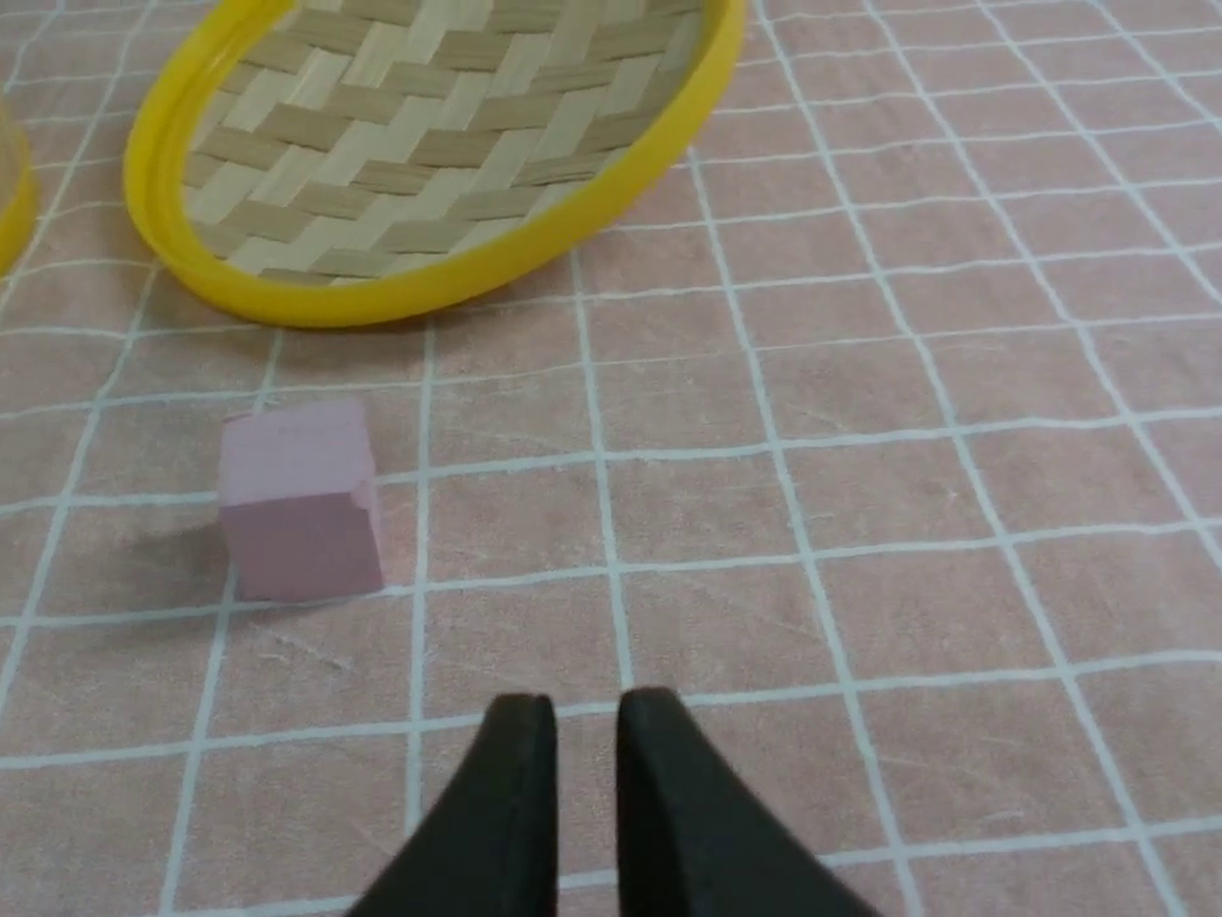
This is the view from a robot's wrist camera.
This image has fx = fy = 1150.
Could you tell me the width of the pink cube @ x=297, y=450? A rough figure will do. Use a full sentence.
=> To fit around the pink cube @ x=297, y=450, the fingers should spread 3 centimeters.
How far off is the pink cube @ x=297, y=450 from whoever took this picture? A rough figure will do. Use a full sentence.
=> The camera is separated from the pink cube @ x=297, y=450 by 27 centimeters.
